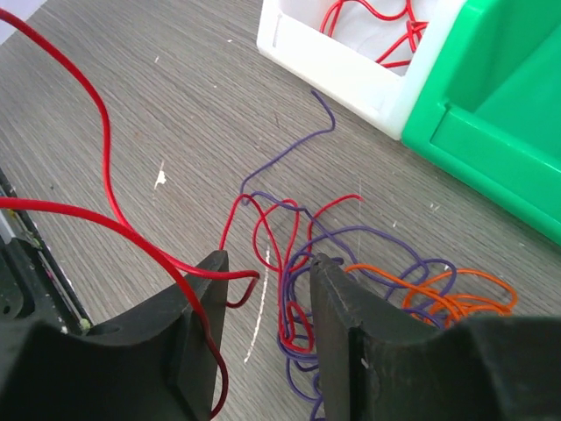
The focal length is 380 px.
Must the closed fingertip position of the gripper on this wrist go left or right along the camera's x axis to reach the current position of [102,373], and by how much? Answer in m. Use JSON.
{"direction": "left", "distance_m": 0.017}

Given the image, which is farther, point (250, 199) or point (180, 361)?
point (250, 199)

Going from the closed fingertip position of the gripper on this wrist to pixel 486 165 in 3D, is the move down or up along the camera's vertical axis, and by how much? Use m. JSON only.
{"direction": "up", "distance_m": 0.040}

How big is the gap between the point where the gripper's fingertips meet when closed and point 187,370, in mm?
74

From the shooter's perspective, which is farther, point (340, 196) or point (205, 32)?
point (205, 32)

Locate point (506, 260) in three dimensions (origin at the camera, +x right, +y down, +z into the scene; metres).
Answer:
(0.111, 0.024, 0.187)

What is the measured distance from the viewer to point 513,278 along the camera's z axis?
0.602ft

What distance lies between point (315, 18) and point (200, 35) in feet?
0.37

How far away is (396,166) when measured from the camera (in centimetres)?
22.4

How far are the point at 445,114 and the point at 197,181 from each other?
16.2 cm

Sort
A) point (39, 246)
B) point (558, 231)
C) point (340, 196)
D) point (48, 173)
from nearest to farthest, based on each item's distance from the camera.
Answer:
point (558, 231) → point (340, 196) → point (39, 246) → point (48, 173)

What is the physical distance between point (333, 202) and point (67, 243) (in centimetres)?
20.2

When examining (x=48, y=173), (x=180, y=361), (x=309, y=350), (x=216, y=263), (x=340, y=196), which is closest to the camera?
(x=180, y=361)

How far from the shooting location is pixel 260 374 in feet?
0.66

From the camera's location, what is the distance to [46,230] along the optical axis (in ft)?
0.96

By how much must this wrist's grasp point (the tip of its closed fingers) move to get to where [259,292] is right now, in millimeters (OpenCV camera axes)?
(-6, 28, 71)

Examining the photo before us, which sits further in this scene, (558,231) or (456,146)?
(456,146)

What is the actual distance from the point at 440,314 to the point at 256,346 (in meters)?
0.10

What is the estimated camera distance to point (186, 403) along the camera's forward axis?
0.08m

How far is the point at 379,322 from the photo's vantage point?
78 mm

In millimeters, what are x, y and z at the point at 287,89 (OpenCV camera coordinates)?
(5, -86, 271)

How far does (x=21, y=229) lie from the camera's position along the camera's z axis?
30.6cm

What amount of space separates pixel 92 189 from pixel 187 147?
0.09 meters

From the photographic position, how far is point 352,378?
0.218 feet

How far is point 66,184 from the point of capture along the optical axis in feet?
1.00

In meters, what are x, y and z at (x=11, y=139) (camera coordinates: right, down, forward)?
(-0.255, -0.067, 0.352)

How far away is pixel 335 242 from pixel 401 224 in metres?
0.04
